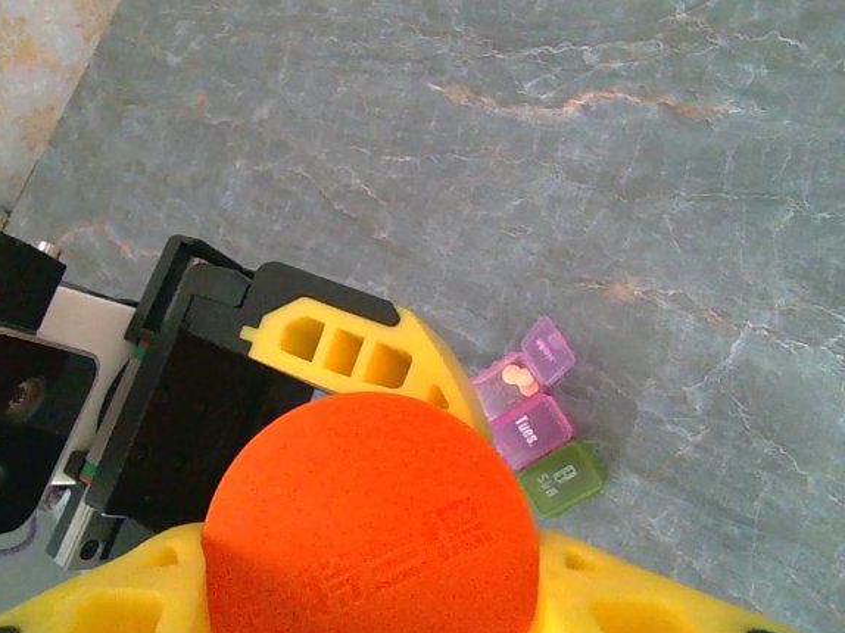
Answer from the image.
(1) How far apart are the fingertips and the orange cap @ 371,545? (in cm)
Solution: 1.5
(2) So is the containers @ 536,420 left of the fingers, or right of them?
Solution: right
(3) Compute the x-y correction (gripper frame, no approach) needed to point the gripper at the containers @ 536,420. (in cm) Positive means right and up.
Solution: 8.4, -9.8
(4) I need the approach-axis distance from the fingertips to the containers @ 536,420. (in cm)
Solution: 19.3
